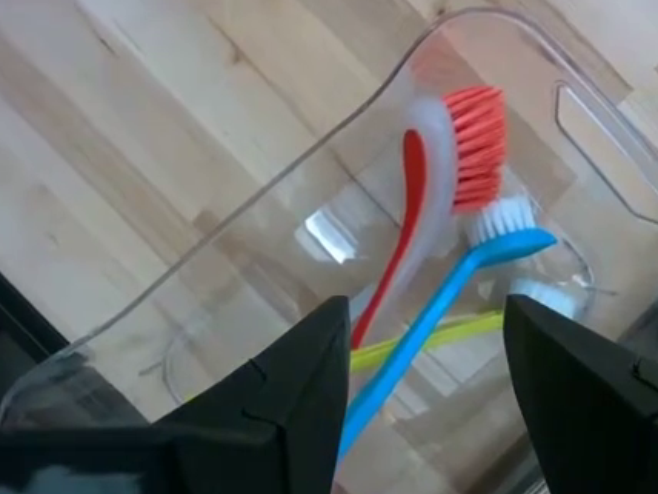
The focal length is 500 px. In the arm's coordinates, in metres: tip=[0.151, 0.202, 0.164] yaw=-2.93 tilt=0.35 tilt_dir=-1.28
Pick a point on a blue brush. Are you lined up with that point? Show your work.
Blue brush: at (511, 237)
Where the gripper would land: (418, 265)
Offset right in the image ≈ 0.048 m
Offset up in the image ≈ 0.016 m
Image right, in the arm's axes = (cos(yaw), sin(yaw)) = (cos(-2.93), sin(-2.93)) = (-0.978, -0.210)
Image up, in the arm's axes = (-sin(yaw), cos(yaw)) = (0.210, -0.978)
Move = offset right · image right + offset up · image up = 0.048 · (-0.978, -0.210) + 0.016 · (0.210, -0.978) = (-0.044, -0.026) m
New position = tip + move = (0.151, 0.202) + (-0.044, -0.026) = (0.107, 0.176) m
Distance to move = √((-0.044)² + (-0.026)²) = 0.051 m
Lined up (within 0.02 m)? 0.051 ≥ 0.02, so no
